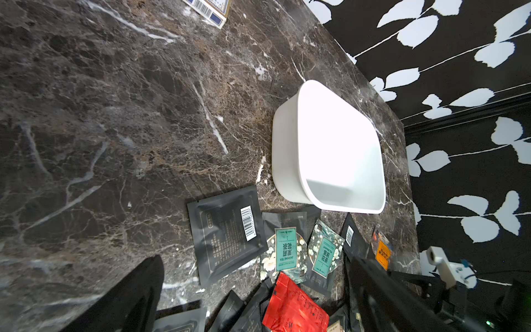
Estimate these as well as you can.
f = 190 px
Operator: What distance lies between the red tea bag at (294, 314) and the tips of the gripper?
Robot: 17.5 cm
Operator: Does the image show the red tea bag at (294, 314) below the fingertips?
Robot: yes
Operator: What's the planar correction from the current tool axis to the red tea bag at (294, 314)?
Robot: right by 3.9 cm, then down by 16.1 cm
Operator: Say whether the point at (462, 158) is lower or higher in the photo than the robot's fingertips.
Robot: higher
